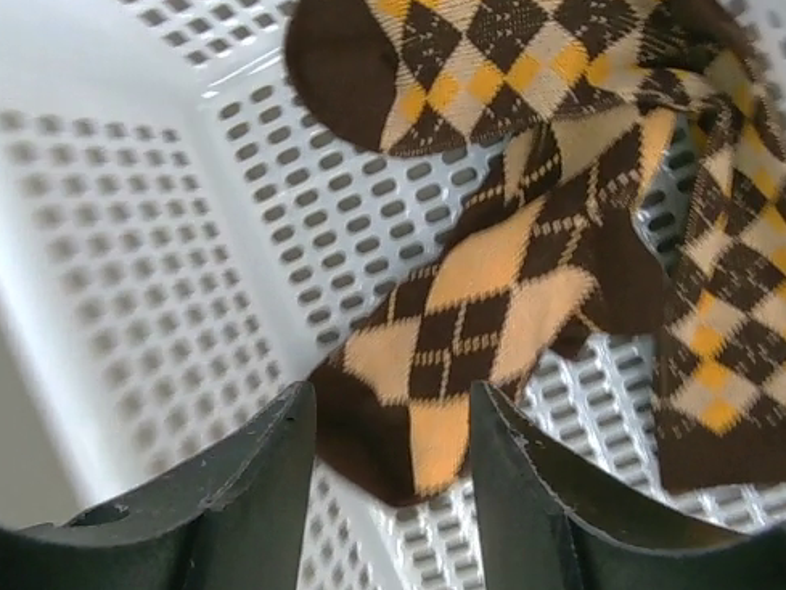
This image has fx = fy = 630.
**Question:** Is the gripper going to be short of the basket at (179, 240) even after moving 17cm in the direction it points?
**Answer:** no

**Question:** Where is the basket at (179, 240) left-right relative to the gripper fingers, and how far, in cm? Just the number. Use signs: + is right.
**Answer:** -8.1

